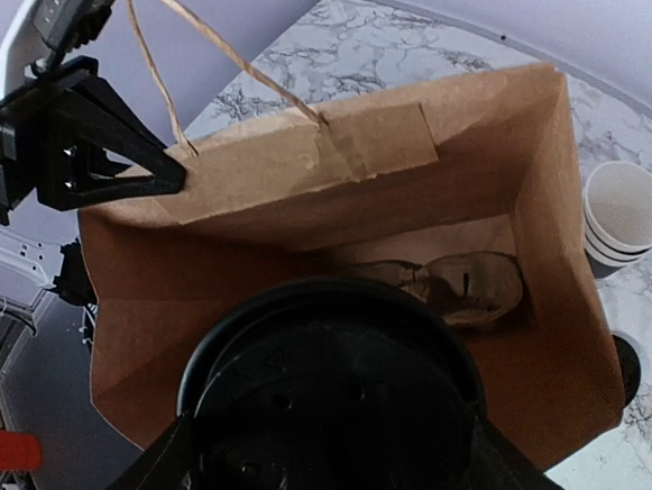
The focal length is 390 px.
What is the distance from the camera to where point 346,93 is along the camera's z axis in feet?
1.99

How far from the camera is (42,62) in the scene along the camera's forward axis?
149 millimetres

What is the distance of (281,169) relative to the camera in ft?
0.60

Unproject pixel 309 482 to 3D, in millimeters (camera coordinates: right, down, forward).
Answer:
(-4, 57, 81)

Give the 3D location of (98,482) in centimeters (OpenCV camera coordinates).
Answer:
(-37.8, 39.8, 48.5)

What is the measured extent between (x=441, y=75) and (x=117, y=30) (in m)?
0.55

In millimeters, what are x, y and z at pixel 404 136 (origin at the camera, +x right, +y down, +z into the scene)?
(35, -48, 165)

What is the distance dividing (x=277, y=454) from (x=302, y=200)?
146mm

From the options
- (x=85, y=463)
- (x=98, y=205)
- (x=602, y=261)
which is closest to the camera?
(x=98, y=205)

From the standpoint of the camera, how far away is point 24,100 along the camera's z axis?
13.8 cm

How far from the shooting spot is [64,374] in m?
0.59

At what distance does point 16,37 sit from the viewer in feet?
0.39

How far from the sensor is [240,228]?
0.25 m

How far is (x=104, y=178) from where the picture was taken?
19.1 centimetres

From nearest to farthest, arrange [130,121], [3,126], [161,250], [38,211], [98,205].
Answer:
[3,126] → [130,121] → [98,205] → [161,250] → [38,211]

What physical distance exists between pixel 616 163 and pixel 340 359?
0.34 meters

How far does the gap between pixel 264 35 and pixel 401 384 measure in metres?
0.86

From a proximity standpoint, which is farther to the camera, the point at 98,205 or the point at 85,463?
the point at 85,463

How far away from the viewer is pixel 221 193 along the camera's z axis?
0.20 metres

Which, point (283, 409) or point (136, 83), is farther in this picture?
point (136, 83)

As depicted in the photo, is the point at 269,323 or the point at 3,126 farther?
the point at 3,126

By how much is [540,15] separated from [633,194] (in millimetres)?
379

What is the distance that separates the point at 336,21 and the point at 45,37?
0.69 metres
